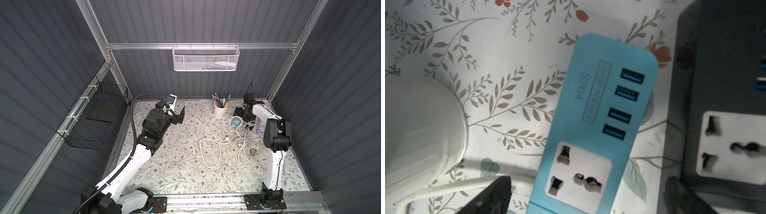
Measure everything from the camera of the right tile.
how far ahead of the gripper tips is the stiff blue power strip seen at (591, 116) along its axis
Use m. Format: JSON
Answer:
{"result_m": 0.014}
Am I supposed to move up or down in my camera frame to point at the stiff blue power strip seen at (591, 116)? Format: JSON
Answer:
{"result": "up"}
